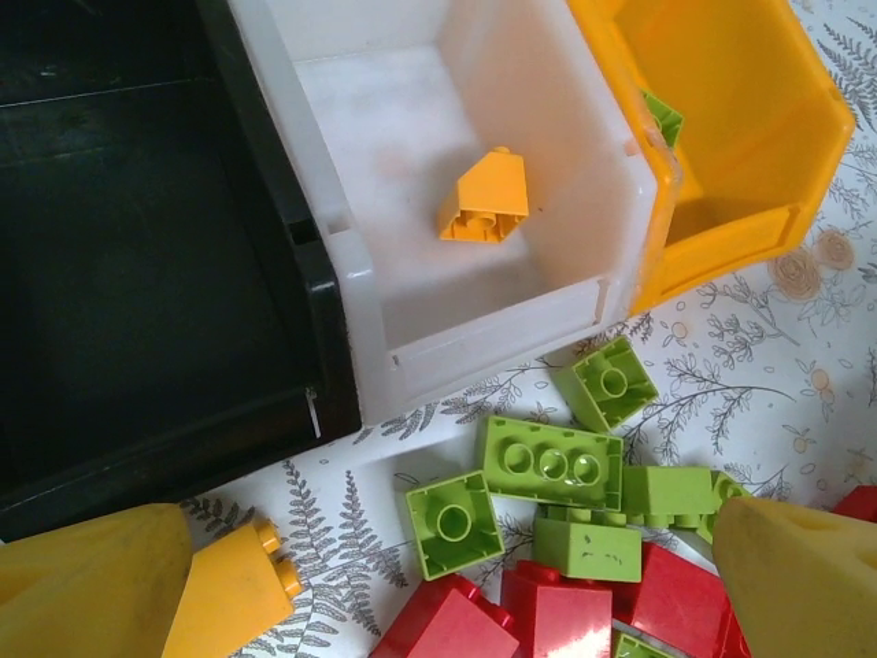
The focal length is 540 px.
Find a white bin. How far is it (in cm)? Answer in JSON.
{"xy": [391, 95], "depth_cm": 25.8}
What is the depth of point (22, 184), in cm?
20.0
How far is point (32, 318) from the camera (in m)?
0.190
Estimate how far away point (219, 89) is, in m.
0.165
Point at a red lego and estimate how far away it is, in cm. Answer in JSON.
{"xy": [446, 623], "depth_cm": 17.8}
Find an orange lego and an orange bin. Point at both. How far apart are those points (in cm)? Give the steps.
Orange lego: at (485, 206), depth ≈ 22.1 cm
Orange bin: at (765, 136), depth ≈ 26.8 cm
Difference across the image ≈ 15.3 cm
Depth difference = 26.8 − 22.1 = 4.7 cm
Distance = √(difference across the image² + depth difference²) = √(15.3² + 4.7²) = 16.0 cm
